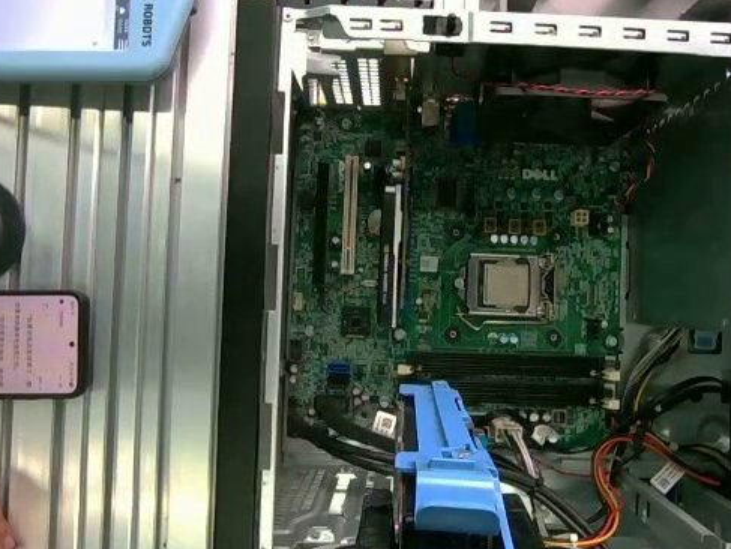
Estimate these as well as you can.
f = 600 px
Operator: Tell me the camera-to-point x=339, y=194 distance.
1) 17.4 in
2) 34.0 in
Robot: 1
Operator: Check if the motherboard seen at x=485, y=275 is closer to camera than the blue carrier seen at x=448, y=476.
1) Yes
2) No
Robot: 2
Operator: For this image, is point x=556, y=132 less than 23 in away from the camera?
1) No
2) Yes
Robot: 2
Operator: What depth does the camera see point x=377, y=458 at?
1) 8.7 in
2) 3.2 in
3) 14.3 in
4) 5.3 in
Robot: 3
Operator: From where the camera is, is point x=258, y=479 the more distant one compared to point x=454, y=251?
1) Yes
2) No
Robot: 2
